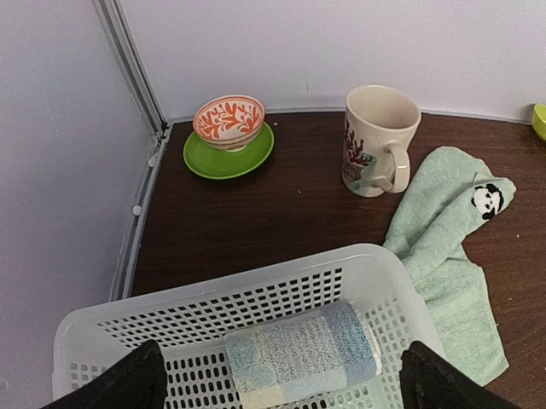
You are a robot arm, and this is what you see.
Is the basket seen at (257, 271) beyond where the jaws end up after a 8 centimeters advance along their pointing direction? Yes
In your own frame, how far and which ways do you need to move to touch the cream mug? 10.3 centimeters right, 3.7 centimeters up, 24.6 centimeters forward
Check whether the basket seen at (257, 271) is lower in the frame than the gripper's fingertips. No
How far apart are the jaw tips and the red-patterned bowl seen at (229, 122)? Roughly 44.2 centimeters
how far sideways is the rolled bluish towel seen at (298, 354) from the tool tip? 1.4 centimeters right
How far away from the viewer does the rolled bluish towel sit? Roughly 24.1 centimeters
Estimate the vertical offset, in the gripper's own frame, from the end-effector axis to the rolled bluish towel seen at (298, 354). 13.0 centimeters down
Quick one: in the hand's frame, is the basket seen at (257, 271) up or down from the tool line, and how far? 5.6 centimeters down
